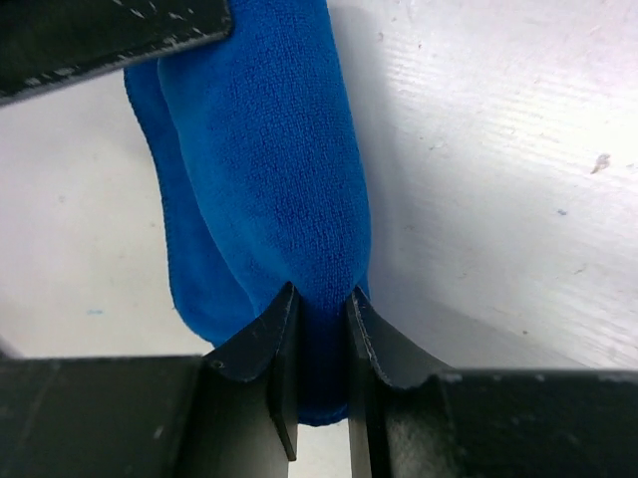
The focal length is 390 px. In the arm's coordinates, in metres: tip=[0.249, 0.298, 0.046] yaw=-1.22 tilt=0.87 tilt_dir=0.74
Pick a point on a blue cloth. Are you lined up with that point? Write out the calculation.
Blue cloth: pixel (244, 119)
Going straight down, the gripper lands at: (355, 277)
Gap right in the image ≈ -0.018 m
Gap up in the image ≈ 0.061 m
Image right, in the arm's axes = (cos(yaw), sin(yaw)) = (cos(-1.22), sin(-1.22)) = (0.344, -0.939)
Image up, in the arm's axes = (-sin(yaw), cos(yaw)) = (0.939, 0.344)
Move = gap right · image right + gap up · image up = -0.018 · (0.344, -0.939) + 0.061 · (0.939, 0.344) = (0.051, 0.038) m
New position = tip + move = (0.249, 0.298) + (0.051, 0.038) = (0.300, 0.336) m
Distance to move = √(0.051² + 0.038²) = 0.064 m
Lined up (within 0.02 m)? 0.064 ≥ 0.02, so no
